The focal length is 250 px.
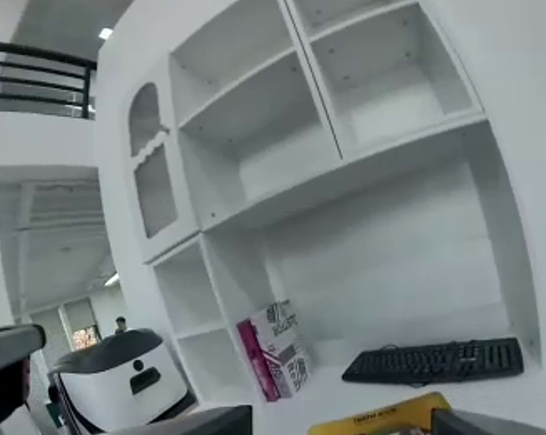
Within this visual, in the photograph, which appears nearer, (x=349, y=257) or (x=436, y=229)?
(x=436, y=229)

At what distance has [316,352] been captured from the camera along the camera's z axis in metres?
0.744

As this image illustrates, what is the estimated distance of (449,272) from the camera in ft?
1.878

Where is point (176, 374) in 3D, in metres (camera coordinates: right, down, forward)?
(-0.539, 0.753, 1.138)

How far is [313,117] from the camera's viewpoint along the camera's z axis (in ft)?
2.644

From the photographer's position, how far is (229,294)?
0.675 m

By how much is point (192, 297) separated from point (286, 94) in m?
0.715

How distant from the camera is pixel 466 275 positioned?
54.4cm

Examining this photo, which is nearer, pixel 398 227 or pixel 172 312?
pixel 398 227

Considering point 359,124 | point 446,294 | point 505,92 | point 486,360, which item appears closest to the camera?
point 486,360

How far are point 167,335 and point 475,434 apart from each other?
1.598 m

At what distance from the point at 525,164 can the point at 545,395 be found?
470 mm

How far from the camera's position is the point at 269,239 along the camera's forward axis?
0.921m

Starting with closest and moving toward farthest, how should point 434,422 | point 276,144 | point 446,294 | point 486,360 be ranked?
point 434,422 → point 486,360 → point 446,294 → point 276,144

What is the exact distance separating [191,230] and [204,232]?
0.038 metres

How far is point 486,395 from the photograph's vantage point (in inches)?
10.33

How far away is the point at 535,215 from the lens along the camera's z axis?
0.356 metres

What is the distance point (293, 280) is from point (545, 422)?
0.794 meters

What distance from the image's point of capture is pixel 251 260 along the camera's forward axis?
80.5 centimetres

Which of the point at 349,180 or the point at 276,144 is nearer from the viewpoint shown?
the point at 349,180

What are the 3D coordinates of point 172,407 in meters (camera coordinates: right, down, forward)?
(-0.550, 0.870, 1.017)

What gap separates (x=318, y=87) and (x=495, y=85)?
0.385 meters

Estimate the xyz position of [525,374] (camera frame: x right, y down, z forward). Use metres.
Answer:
(0.470, 0.274, 0.256)
